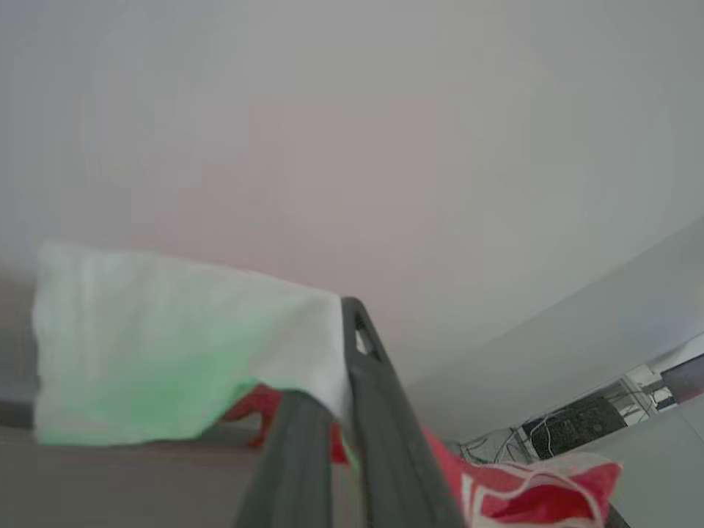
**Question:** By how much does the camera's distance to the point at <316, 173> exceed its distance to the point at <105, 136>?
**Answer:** 6 cm.

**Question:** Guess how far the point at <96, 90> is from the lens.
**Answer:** 20 cm.

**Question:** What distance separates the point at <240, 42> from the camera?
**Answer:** 21 cm.

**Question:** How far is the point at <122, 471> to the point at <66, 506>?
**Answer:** 6 cm.

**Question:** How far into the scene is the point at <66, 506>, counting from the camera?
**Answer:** 26 cm.

